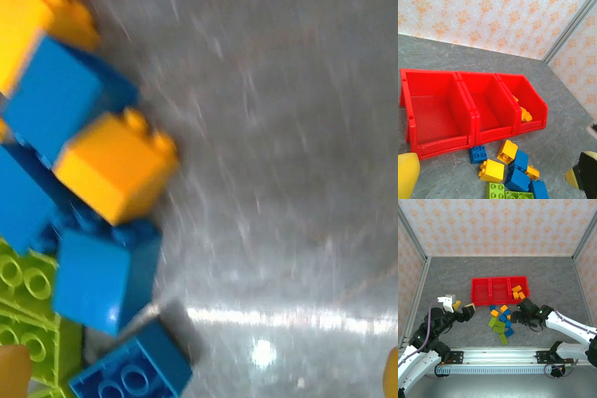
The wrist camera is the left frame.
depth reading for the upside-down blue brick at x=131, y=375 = 17.3cm
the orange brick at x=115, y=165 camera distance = 14.5cm
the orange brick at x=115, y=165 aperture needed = 4.2cm
